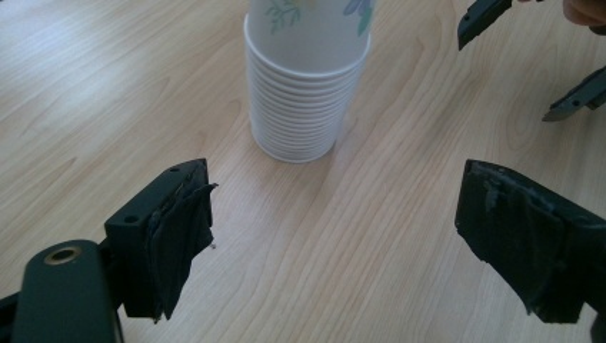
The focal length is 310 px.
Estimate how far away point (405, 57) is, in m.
0.313
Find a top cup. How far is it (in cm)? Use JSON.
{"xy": [308, 33], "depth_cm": 14.4}
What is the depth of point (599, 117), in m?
0.304
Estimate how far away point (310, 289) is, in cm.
20.4
